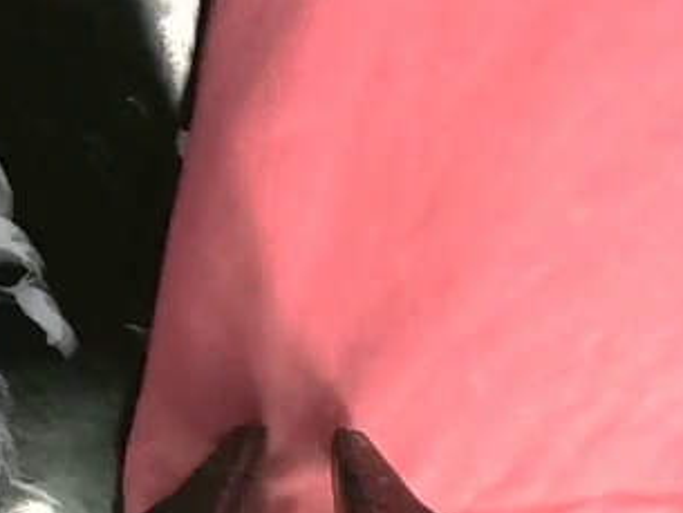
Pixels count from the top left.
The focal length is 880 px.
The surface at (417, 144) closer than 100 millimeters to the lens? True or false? false
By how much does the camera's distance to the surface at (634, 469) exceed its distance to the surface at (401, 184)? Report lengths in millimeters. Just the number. 55
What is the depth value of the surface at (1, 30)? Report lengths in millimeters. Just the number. 106
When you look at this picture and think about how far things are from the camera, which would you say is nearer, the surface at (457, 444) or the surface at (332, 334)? surface at (332, 334)
